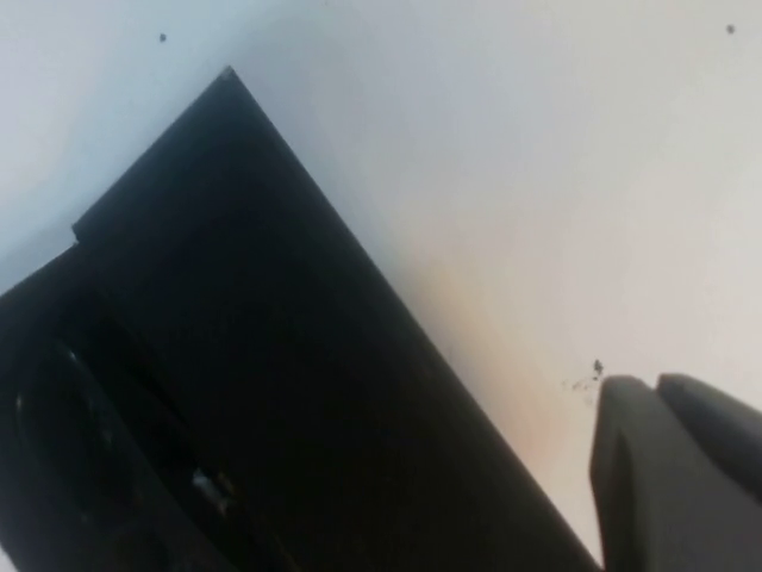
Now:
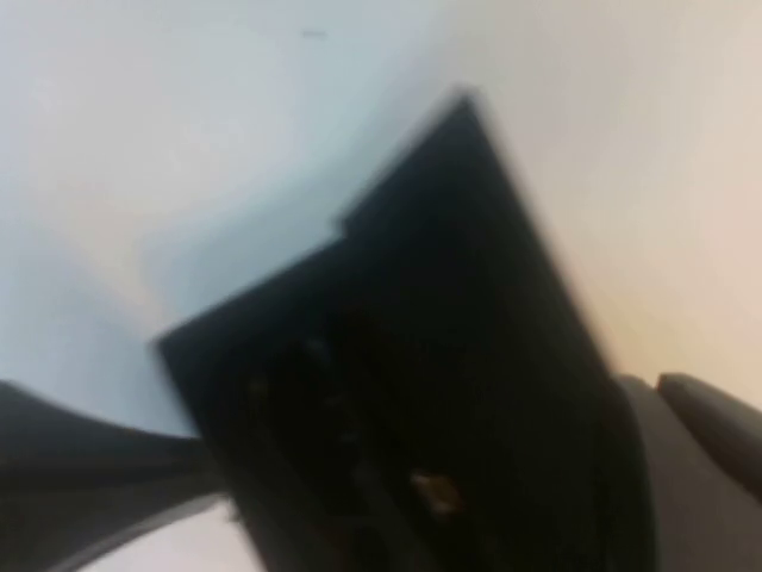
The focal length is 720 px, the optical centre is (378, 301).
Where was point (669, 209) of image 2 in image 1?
[458, 246]
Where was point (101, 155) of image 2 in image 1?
out of view
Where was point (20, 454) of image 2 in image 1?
out of view
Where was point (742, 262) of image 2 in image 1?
[512, 300]
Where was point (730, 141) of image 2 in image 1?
[514, 196]
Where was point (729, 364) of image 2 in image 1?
[492, 387]
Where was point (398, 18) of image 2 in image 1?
[246, 38]
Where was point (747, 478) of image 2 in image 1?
on the gripper
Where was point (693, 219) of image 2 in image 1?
[477, 258]
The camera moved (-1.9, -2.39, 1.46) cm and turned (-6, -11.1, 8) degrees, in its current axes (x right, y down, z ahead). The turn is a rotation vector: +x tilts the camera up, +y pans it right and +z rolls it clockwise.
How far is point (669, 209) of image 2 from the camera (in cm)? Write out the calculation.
In image 1: (458, 246)
Lens distortion: small
With the camera's turn undone = (458, 246) rotated by (6, 11.1, -8) degrees = (592, 144)
Parallax in x = 592 - 669 = -77 px
Pixels from centre = 592 - 378 = 214 px
Depth = (focal length * move right - pixels from centre * move ahead) / parallax = (720 * (-1.9) - 214 * 1.46) / (-77) = (-1368 - 312.44) / (-77) = -1680.44 / (-77) = 21.8 cm
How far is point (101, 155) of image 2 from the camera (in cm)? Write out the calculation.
In image 1: out of view, so can't triangulate
Depth by eye ~ 27.2 cm
